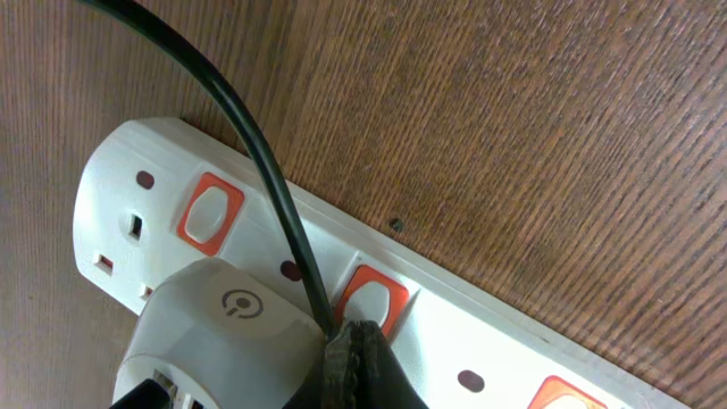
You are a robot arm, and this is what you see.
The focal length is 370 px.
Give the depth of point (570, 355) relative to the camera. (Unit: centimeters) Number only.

9.9

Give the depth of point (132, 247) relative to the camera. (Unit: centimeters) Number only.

12.6

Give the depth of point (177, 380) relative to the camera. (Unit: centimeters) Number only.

8.2

